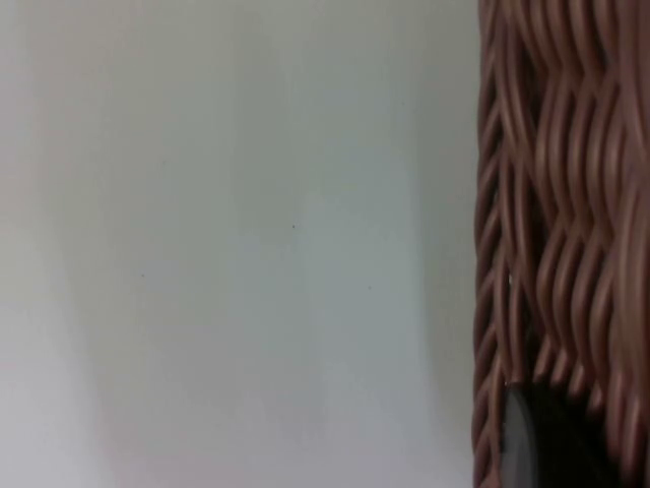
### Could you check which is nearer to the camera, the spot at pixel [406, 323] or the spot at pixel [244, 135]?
the spot at pixel [244, 135]

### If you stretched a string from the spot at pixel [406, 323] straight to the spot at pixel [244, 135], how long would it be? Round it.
about 11 cm

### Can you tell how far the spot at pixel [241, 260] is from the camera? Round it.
about 25 cm

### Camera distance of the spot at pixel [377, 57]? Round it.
about 26 cm

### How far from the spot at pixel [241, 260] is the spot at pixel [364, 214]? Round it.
about 6 cm

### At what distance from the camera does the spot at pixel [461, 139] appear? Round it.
about 27 cm

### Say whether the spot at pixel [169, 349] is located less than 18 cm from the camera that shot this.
no

